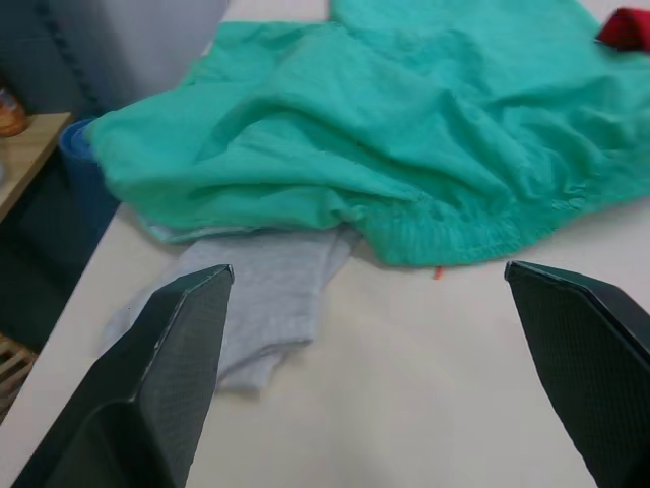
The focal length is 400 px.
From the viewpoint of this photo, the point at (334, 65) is 0.277 m away.
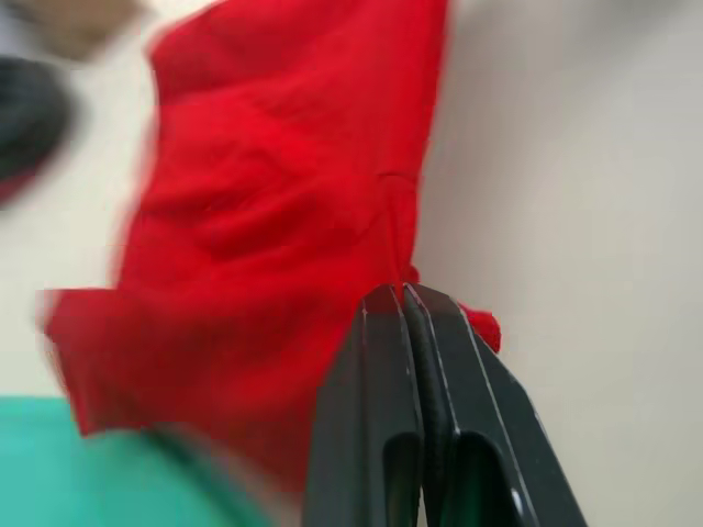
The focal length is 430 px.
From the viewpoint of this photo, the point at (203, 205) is 0.210 m away.
